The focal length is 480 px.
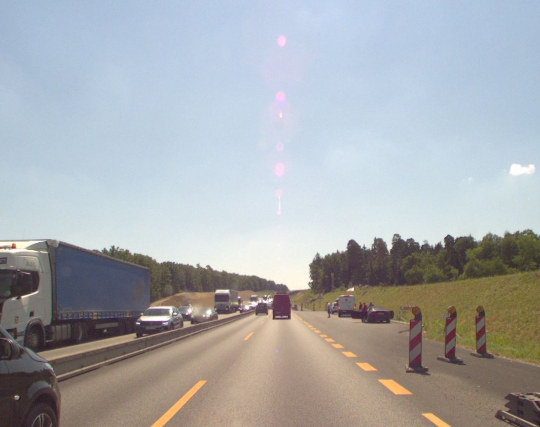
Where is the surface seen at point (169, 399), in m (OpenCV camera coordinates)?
(-1.68, 3.03, 7.58)

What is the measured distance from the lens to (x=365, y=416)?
20.1 ft

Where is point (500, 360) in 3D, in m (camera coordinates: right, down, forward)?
(6.35, 3.95, 12.59)

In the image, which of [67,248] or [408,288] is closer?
[67,248]

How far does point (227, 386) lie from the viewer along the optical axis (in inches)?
340

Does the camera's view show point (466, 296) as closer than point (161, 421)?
No

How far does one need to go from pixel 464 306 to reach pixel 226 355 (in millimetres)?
22097

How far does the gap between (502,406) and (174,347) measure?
13.3m

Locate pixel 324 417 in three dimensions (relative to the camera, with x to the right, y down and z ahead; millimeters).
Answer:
(733, 2691, 6056)

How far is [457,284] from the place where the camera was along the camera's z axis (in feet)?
131

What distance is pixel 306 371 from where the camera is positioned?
34.5ft

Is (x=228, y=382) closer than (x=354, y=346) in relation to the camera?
Yes

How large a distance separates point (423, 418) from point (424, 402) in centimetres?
115

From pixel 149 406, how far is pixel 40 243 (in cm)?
1349

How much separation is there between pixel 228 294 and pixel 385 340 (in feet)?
195

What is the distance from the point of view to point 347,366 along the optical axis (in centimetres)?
1160

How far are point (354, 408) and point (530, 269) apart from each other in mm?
25508

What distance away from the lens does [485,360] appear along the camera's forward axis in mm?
12755

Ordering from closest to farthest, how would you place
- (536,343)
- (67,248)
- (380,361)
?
(380,361) → (536,343) → (67,248)

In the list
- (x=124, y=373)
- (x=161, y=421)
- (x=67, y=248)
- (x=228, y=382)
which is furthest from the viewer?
(x=67, y=248)

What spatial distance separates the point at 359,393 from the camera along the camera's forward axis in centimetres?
782

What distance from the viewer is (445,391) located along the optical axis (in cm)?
791

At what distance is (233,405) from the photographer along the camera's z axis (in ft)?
23.0
